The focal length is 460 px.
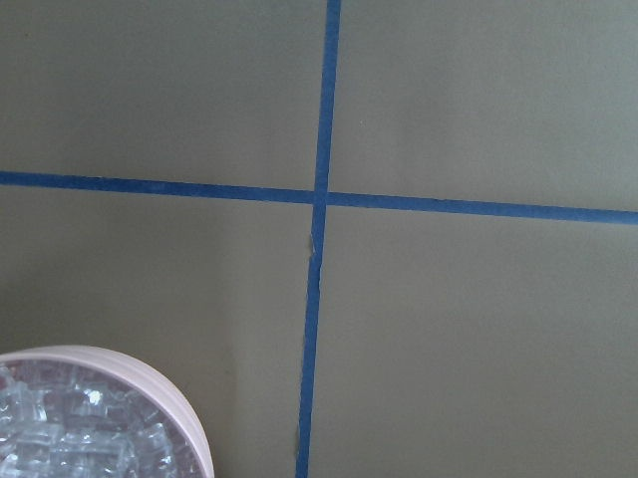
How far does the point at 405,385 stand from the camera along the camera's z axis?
0.36 meters

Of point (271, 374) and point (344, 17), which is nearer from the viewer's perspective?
point (344, 17)

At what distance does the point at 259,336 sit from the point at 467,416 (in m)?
0.18

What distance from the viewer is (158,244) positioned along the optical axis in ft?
1.14

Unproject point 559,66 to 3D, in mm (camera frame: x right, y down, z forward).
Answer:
(182, -130, 347)

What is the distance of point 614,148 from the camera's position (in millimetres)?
354

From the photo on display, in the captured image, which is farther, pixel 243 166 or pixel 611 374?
pixel 611 374

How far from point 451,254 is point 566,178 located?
107 mm

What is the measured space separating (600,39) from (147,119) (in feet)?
1.13

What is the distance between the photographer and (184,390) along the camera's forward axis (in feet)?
1.17

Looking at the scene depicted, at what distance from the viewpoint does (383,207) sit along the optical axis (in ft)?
1.15

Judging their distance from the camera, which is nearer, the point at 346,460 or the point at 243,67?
the point at 243,67

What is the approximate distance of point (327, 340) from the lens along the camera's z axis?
1.179 feet

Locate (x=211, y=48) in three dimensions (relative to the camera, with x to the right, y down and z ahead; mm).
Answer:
(-78, -138, 336)

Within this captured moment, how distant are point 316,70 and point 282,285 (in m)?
0.16

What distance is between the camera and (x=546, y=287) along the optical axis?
0.36m

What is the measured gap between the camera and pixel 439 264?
1.172ft

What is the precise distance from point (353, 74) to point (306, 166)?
0.08m

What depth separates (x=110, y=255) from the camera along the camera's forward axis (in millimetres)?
347

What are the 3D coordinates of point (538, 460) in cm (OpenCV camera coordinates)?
(18.0, 18.3, 37.5)

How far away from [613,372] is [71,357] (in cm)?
39.6
